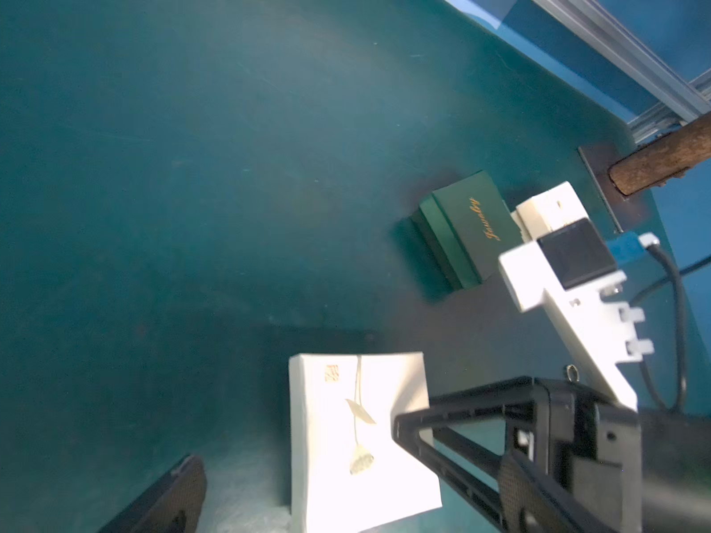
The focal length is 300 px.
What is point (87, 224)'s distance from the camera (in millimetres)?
168

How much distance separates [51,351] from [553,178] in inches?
20.55

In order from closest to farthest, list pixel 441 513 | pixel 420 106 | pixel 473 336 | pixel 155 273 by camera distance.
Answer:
pixel 155 273 → pixel 441 513 → pixel 473 336 → pixel 420 106

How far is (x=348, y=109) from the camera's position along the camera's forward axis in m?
0.282

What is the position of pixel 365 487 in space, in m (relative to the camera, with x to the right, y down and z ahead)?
(0.005, 0.114, 0.159)

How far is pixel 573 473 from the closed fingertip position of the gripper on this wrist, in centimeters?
10.1

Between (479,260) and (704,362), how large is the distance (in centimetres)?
50.0

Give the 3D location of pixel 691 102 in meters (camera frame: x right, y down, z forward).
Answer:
(0.569, -0.260, 0.526)

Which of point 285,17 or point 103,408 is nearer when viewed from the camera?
point 103,408

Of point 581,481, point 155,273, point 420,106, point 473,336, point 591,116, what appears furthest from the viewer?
point 591,116

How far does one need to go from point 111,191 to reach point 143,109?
2.38 inches

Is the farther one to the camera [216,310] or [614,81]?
[614,81]

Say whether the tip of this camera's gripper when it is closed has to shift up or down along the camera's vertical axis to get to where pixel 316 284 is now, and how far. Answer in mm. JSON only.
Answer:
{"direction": "up", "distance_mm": 42}

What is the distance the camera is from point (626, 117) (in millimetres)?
601

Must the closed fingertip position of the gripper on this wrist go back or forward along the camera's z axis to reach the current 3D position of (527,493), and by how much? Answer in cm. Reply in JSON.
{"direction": "back", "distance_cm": 1.9}

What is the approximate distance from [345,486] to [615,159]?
2.116 ft

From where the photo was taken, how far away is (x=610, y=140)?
1.781 feet

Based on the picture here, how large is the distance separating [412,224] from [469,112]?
18.6 cm

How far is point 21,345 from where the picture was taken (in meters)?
0.141

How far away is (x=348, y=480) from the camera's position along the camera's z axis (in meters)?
0.156

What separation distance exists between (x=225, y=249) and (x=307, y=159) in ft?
0.323

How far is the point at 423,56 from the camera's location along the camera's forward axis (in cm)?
36.2

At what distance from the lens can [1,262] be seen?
14.7 centimetres

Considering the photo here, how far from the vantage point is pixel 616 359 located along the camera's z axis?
0.143 m

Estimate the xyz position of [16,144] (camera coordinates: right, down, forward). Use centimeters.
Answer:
(-18.7, -6.3, 16.5)

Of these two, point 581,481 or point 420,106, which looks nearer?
point 581,481

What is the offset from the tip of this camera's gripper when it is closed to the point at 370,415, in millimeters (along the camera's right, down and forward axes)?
(10, 28, 79)
